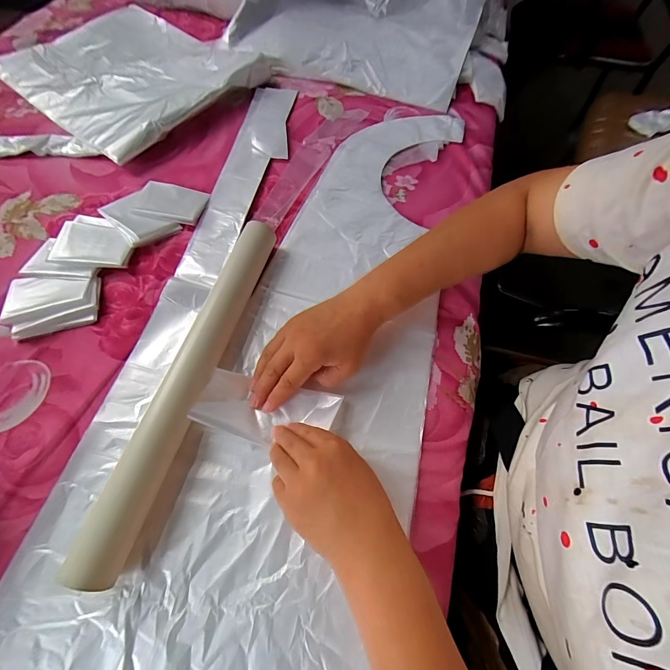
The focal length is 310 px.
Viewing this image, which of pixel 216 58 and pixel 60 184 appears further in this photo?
pixel 216 58

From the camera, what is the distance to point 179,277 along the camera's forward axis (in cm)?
37.4

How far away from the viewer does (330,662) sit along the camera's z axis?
233 mm

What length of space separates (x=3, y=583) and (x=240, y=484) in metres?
0.19

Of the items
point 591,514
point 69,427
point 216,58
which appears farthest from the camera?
point 216,58

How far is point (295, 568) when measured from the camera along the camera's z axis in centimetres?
25.7

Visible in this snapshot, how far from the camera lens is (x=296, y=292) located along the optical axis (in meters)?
0.37

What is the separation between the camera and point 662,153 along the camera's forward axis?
0.680ft

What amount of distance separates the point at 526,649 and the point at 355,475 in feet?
0.71

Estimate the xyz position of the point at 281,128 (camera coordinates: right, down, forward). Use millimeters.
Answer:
(-81, -316, 484)

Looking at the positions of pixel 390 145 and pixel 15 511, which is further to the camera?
pixel 390 145

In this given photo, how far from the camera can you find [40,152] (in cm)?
45.5

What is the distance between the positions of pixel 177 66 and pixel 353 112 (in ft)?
1.03

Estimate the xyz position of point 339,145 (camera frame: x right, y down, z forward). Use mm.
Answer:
(7, -289, 482)

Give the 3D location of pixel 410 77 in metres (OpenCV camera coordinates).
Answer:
(0.129, -0.441, 0.542)

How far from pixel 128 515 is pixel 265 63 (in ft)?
2.19

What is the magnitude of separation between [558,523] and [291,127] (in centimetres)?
57.6

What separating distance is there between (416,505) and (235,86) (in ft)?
2.07

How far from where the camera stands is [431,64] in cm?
56.5

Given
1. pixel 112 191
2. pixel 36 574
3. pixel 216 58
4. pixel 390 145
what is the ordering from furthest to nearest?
pixel 216 58 → pixel 390 145 → pixel 112 191 → pixel 36 574

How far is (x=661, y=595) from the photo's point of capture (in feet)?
0.48

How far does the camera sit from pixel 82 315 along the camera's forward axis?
0.34 metres

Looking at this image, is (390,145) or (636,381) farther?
(390,145)
